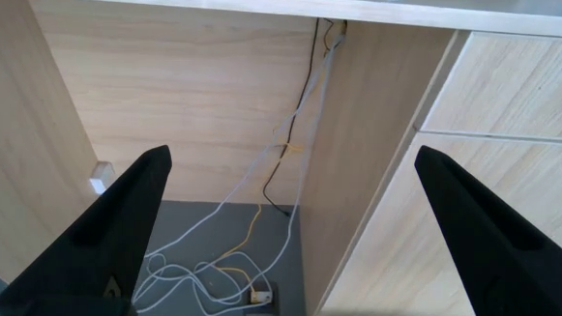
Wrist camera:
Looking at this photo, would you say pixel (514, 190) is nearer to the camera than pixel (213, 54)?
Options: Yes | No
Yes
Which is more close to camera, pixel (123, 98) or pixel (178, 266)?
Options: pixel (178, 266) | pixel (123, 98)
pixel (123, 98)
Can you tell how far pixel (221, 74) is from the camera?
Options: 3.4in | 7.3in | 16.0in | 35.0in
35.0in
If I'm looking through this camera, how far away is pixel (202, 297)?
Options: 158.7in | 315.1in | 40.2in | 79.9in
40.2in
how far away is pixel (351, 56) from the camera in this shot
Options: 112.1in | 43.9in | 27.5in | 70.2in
27.5in
